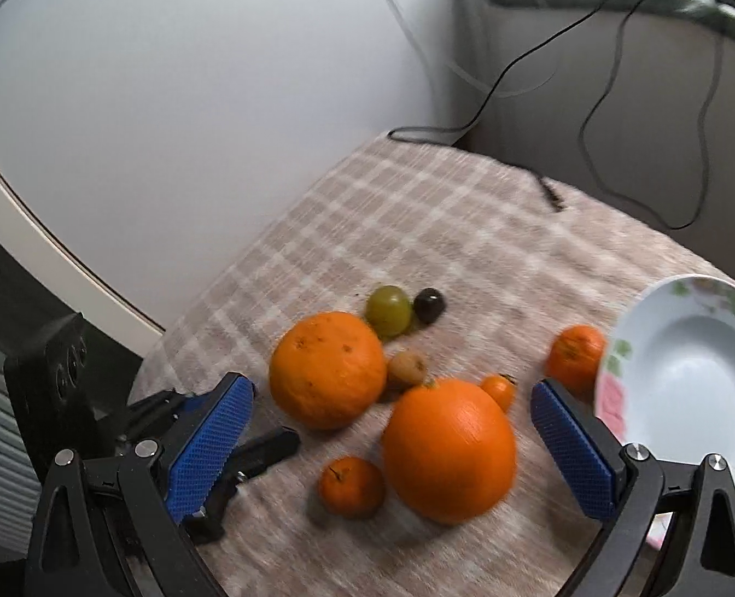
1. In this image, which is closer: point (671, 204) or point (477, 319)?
point (477, 319)
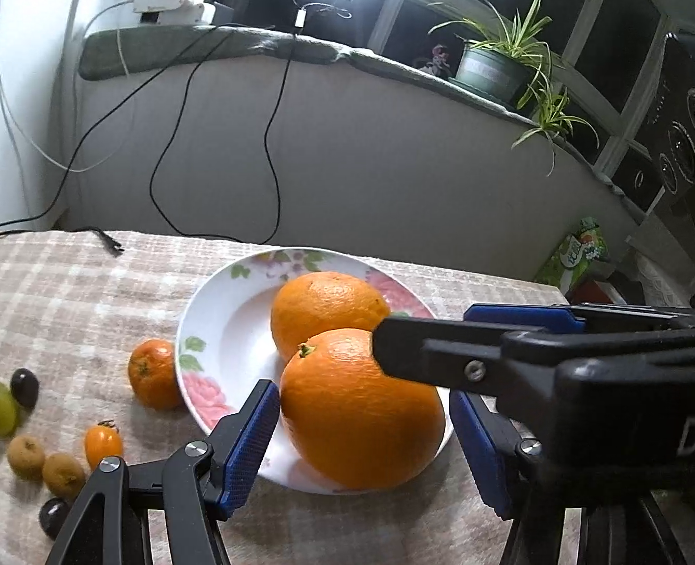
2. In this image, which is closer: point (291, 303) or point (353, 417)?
point (353, 417)
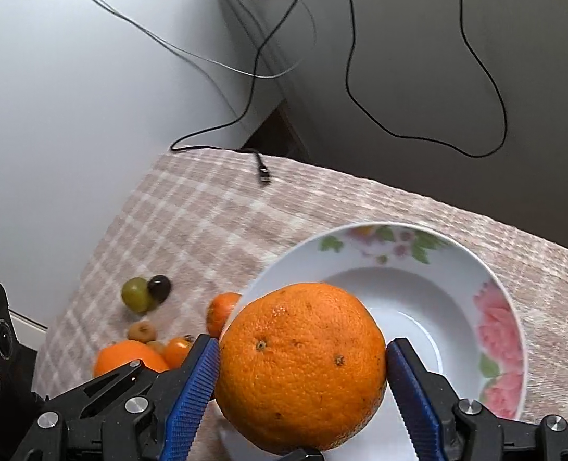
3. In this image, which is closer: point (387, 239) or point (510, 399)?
point (510, 399)
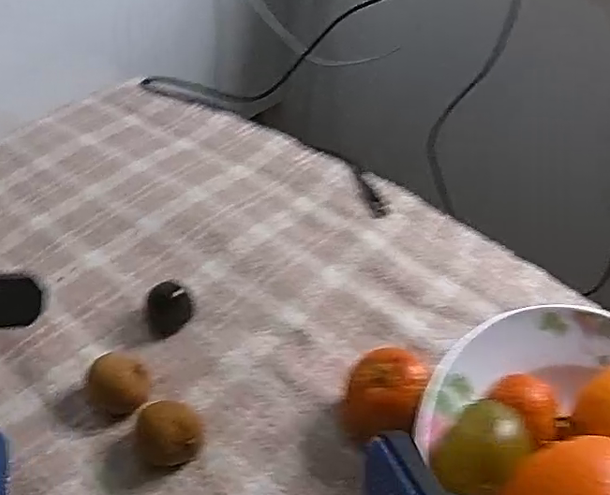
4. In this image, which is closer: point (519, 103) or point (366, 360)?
point (366, 360)
